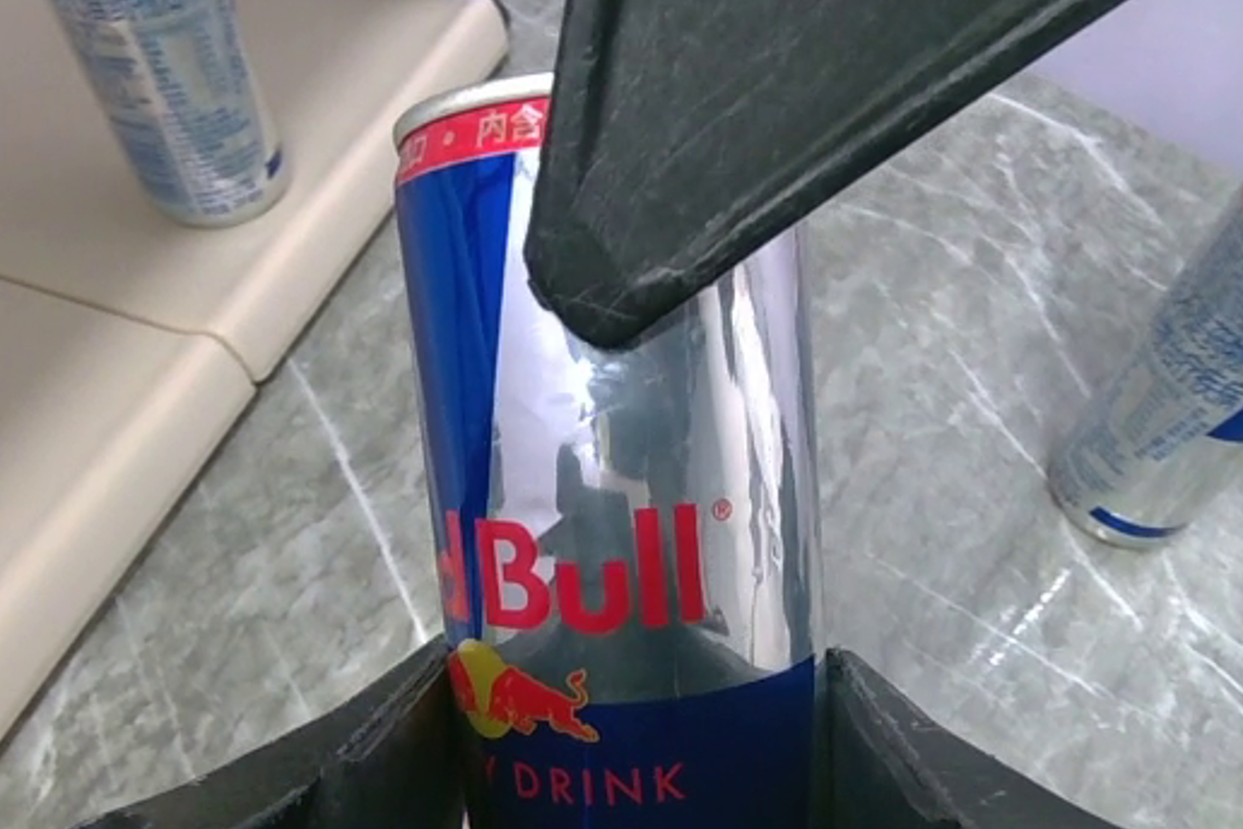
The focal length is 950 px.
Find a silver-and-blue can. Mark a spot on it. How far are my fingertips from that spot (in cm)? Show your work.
Where the fingertips would meet: pixel (655, 665), depth ≈ 14.9 cm
Silver-and-blue can: pixel (152, 34), depth ≈ 28.7 cm
Forward = object depth − fingertip depth = 28.7 − 14.9 = 13.8 cm
Right of the fingertips ≈ -16.1 cm
Down from the fingertips ≈ -17.7 cm
Total distance = √(forward² + right² + down²) = √(13.8² + (-16.1)² + (-17.7)²) = 27.6 cm
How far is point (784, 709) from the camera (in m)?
0.12
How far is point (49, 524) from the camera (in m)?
0.28
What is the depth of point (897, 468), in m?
0.35
